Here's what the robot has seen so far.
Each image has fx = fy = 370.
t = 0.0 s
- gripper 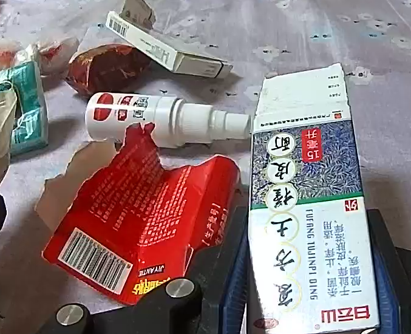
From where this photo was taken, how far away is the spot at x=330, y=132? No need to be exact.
about 110 mm
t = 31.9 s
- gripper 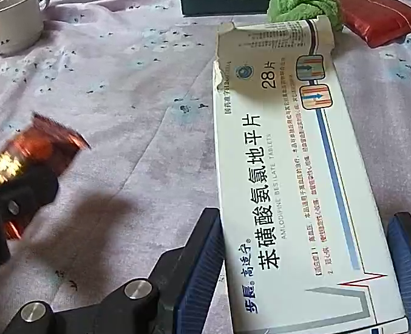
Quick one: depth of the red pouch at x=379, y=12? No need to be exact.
about 351 mm
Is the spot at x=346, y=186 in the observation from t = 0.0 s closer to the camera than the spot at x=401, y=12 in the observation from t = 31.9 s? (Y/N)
Y
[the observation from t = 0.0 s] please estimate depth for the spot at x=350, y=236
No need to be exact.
about 88 mm
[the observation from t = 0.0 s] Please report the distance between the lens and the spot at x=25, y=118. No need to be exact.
about 229 mm
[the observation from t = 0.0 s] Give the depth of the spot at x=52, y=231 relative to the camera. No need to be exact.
about 152 mm
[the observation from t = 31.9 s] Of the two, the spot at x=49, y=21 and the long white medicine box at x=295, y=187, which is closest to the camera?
the long white medicine box at x=295, y=187
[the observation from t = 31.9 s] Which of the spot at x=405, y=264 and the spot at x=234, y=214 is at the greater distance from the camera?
the spot at x=234, y=214
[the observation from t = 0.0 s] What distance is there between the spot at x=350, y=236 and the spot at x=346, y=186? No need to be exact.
about 15 mm
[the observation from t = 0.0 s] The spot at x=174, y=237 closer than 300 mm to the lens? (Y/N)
Y
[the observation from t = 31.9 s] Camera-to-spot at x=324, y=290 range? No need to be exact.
about 101 mm
